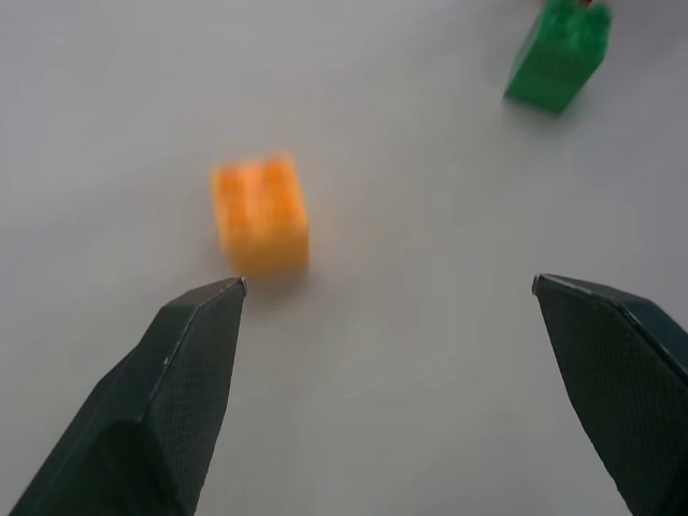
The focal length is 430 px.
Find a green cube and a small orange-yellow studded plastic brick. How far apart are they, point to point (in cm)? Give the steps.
Green cube: pixel (562, 51), depth ≈ 19.9 cm
Small orange-yellow studded plastic brick: pixel (261, 220), depth ≈ 14.9 cm
Offset across the image ≈ 15.8 cm
Depth offset = 19.9 - 14.9 = 5.0 cm
Straight-line distance = √(offset across the image² + depth offset²) = √(15.8² + 5.0²) = 16.6 cm
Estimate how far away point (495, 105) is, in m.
0.221
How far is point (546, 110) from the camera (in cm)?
22.0
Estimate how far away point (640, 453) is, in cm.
6.7
